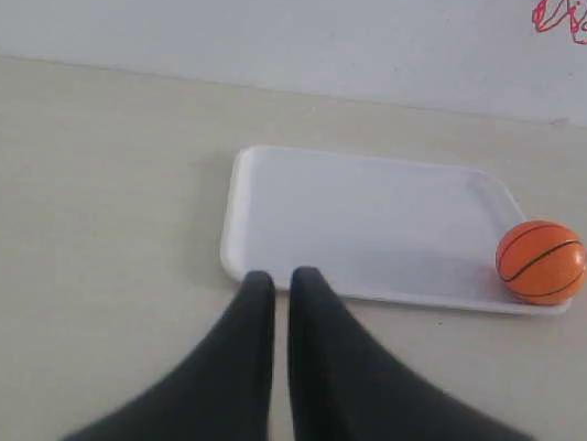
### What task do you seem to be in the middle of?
I seem to be either about to pick up a small ball or moving away after putting it down.

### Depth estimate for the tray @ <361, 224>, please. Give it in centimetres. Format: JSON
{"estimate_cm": 46.3}

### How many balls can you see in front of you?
Just one.

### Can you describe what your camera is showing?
A shallow white tray sits on a pale surface with a small orange basketball-style ball at its right corner, and dark gripper fingers reach in from the bottom.

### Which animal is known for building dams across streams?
The beaver.

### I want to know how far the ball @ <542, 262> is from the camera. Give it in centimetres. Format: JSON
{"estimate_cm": 37.6}

